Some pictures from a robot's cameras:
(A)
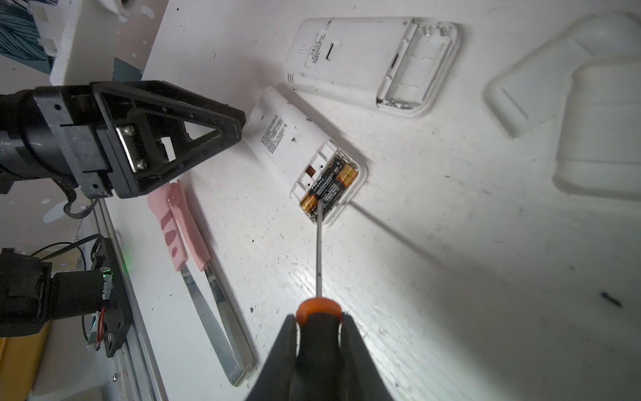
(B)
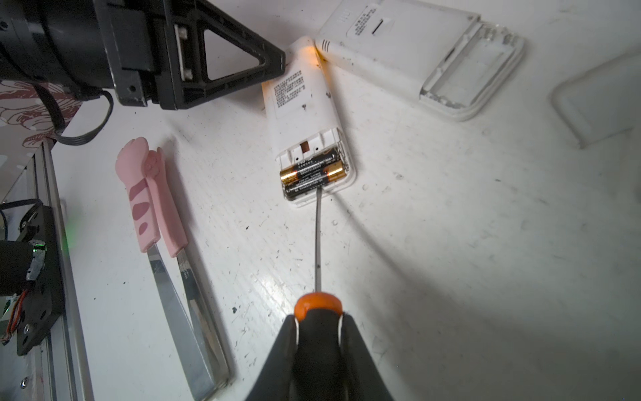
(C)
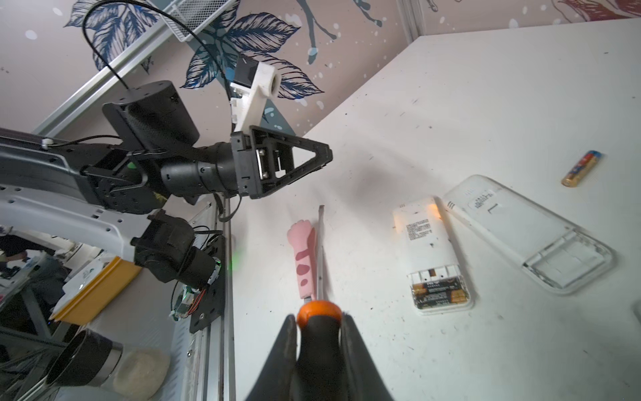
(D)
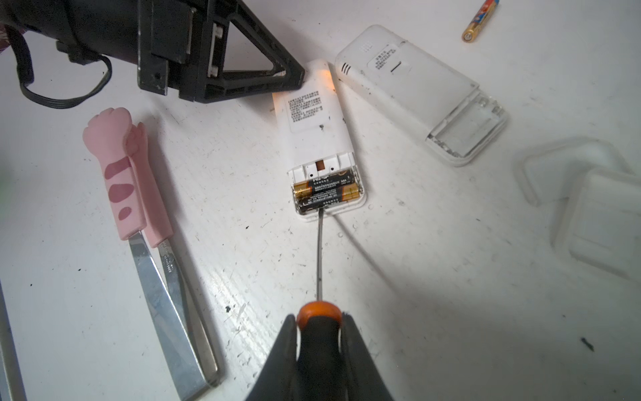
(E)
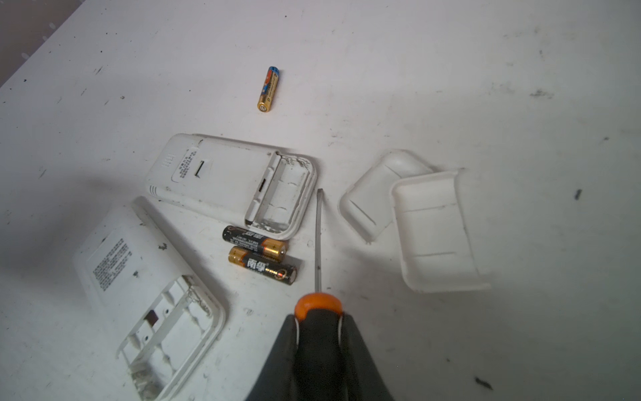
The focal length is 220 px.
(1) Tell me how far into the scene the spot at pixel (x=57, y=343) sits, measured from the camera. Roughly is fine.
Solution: About 153 millimeters
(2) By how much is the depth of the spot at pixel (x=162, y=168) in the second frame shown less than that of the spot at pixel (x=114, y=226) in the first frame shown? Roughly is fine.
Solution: 200 millimeters
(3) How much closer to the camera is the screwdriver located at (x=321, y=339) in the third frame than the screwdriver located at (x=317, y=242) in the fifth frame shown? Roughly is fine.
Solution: 61 millimeters
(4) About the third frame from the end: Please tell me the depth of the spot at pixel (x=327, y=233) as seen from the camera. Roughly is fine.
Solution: About 370 millimeters
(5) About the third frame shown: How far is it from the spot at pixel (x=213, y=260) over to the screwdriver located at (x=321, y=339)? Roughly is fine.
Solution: About 443 millimeters
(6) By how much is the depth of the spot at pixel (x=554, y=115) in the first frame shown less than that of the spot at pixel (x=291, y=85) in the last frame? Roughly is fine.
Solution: 96 millimeters
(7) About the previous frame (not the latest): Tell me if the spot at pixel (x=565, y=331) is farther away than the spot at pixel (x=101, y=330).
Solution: No
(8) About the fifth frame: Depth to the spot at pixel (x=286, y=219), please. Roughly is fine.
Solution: About 140 millimeters
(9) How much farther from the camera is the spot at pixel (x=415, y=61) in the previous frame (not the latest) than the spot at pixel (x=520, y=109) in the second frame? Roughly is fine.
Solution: 54 millimeters
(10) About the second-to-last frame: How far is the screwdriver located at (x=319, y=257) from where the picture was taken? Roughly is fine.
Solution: About 156 millimeters
